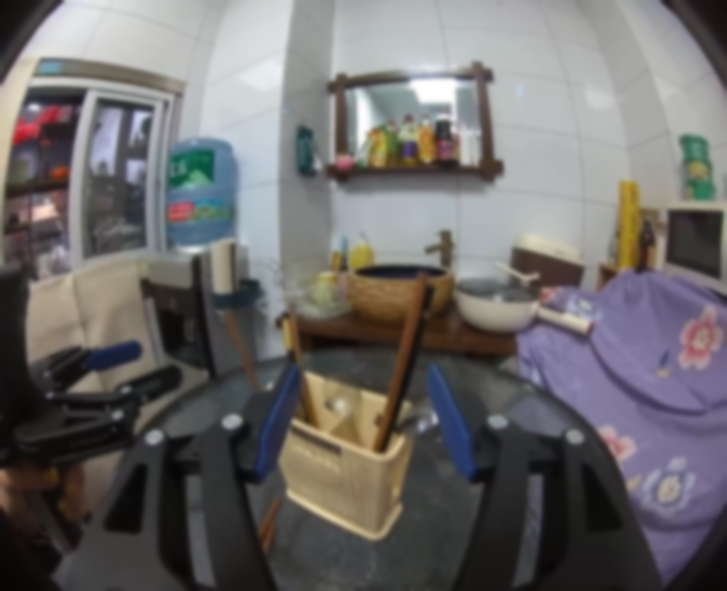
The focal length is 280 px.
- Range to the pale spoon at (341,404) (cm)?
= 24.6
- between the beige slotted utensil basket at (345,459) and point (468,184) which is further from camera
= point (468,184)
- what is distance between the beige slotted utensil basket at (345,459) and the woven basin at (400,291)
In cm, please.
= 65.8
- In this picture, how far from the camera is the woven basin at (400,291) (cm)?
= 82.3
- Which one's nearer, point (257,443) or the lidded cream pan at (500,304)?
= point (257,443)
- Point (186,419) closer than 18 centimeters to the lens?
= no
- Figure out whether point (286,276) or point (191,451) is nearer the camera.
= point (191,451)
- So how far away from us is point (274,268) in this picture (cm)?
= 97.4
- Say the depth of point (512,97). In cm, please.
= 88.8
